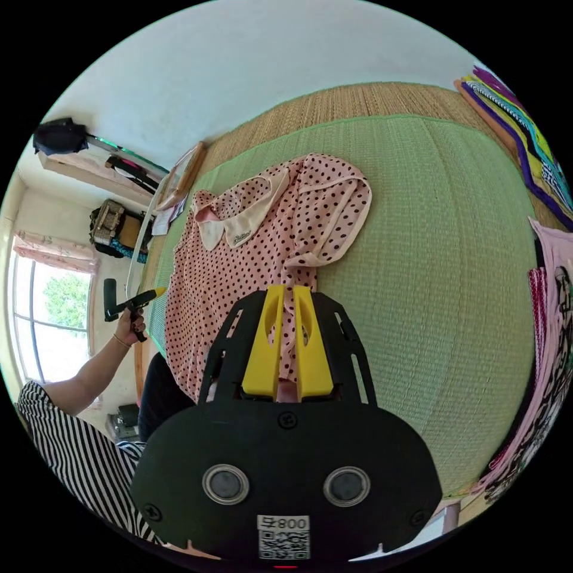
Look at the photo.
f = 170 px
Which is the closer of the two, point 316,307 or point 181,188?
Point 316,307
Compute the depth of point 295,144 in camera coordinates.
292 mm
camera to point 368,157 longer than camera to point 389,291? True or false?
True
